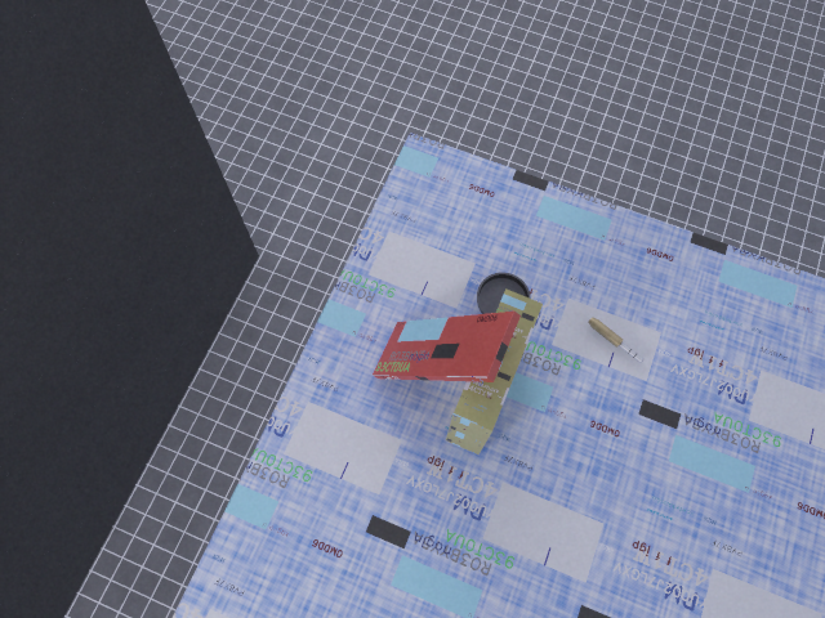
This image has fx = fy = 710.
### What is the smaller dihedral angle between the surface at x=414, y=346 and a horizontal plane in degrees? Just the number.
54

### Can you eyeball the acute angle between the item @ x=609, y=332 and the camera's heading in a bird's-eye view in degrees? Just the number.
49

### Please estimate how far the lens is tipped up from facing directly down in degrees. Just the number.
21

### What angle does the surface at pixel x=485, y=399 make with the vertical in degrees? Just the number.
90

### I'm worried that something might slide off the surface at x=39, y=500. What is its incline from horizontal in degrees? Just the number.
90

